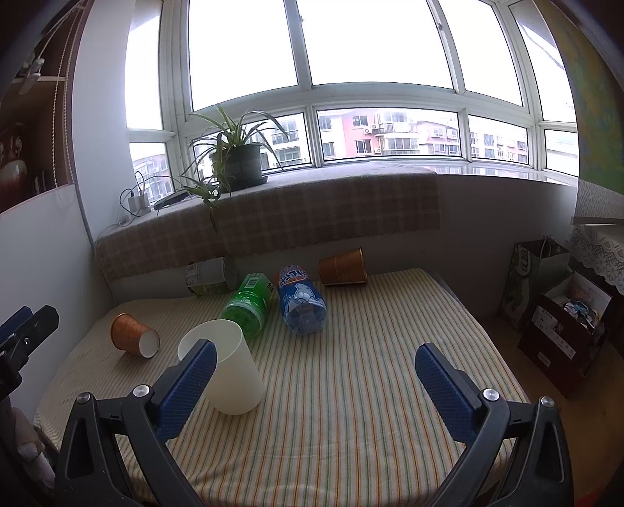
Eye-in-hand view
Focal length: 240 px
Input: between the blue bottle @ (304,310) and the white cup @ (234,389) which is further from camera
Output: the blue bottle
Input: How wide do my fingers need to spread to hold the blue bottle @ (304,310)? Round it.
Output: 6 cm
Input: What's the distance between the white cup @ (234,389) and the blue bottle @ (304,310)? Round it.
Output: 15 cm
